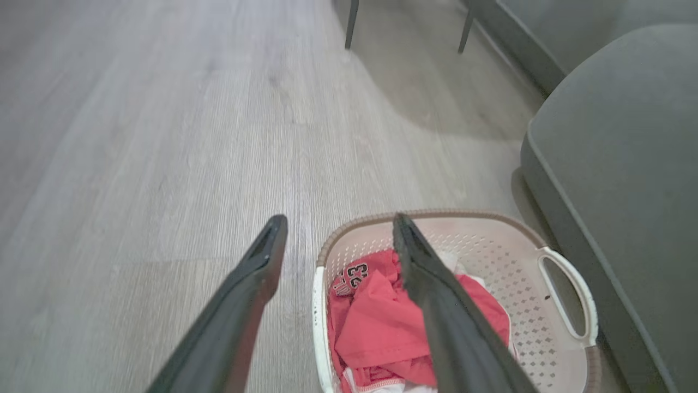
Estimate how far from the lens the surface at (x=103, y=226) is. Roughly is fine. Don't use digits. four hundred forty millimetres
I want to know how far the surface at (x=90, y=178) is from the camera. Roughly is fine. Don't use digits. four hundred eighty-six millimetres
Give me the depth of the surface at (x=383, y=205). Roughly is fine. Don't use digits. five hundred twenty millimetres
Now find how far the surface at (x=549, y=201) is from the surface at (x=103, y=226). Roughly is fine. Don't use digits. seven hundred seventy-five millimetres
